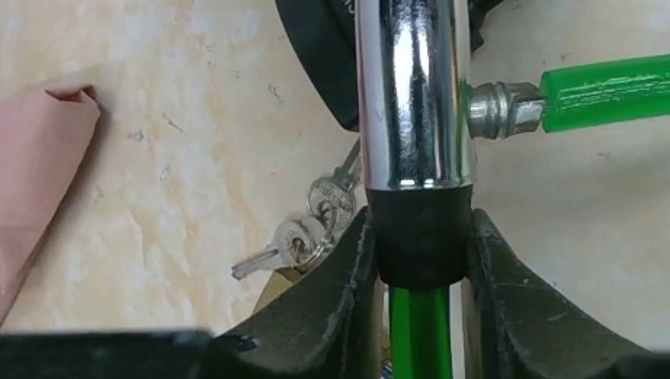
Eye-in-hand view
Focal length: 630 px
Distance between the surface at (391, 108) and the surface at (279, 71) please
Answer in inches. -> The distance is about 5.2 inches.
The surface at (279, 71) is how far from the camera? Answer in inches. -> About 9.3 inches from the camera.
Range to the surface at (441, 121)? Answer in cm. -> Estimated at 11.0 centimetres.
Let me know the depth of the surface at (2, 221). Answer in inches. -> 11.7 inches.
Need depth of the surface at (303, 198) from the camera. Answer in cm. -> Approximately 23.2 centimetres.
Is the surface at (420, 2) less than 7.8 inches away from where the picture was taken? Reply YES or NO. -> YES
